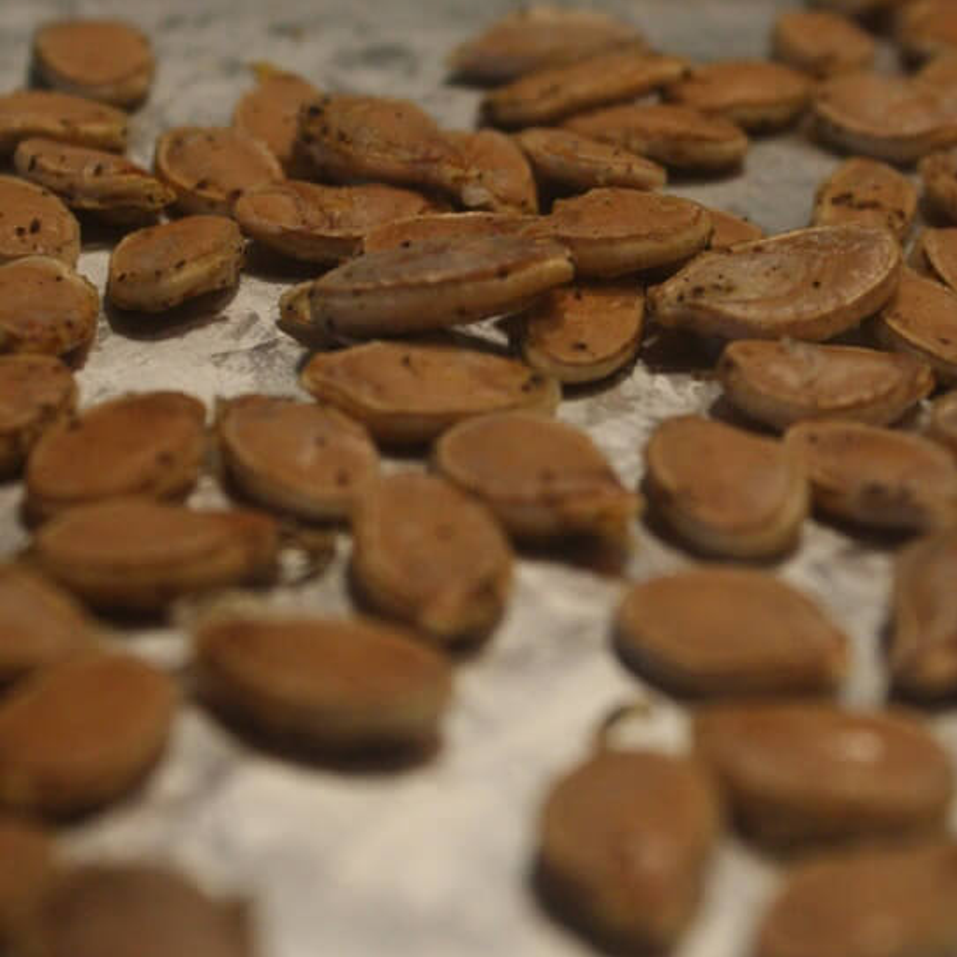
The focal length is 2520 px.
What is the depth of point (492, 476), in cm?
16.0
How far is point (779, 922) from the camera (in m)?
0.14
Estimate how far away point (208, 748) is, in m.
0.14
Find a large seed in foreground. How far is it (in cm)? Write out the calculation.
Location: (823, 771)
Opposite edges: (695, 748), (954, 790)
Apparent size = √((954 − 695)² + (790 − 748)²) = 262 px
Physical size ≈ 1.5 cm
Depth = focal length × physical size / apparent size = 2520 × 1.5 / 262 = 14.4 cm
